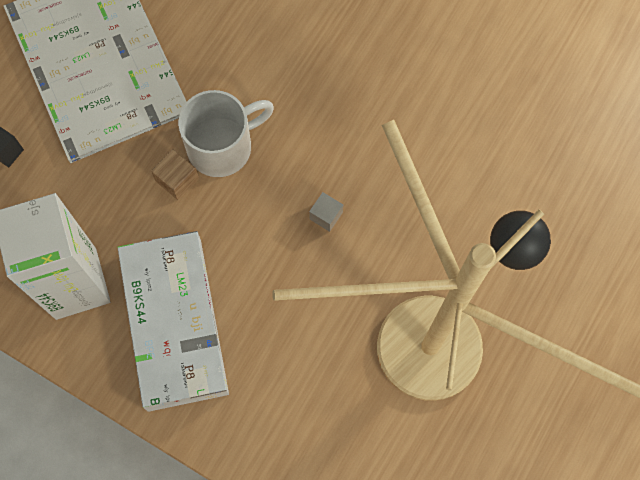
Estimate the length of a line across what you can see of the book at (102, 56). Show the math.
True size ≈ 15.7 cm
Opposite edges: (37, 84), (154, 35)
Size in the image = √((154 − 37)² + (84 − 35)²) = 127 px
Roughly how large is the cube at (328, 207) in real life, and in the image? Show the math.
True size ≈ 3.4 cm
Opposite edges: (318, 223), (334, 199)
Size in the image = √((334 − 318)² + (223 − 199)²) = 29 px
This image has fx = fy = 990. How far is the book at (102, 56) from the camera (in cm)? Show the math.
Distance from the camera = focal length × true size ÷ size in the image = 990 × 15.7 ÷ 127 = 122.4 cm
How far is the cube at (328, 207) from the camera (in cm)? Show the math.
Distance from the camera = focal length × true size ÷ size in the image = 990 × 3.4 ÷ 29 = 116.1 cm
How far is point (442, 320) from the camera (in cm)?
97.1
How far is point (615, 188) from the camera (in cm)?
120.6
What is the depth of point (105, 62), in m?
1.242
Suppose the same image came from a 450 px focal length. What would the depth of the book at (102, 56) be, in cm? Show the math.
Distance from the camera = focal length × true size ÷ size in the image = 450 × 15.7 ÷ 127 = 55.6 cm
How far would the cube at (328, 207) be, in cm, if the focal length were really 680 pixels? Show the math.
Distance from the camera = focal length × true size ÷ size in the image = 680 × 3.4 ÷ 29 = 79.7 cm
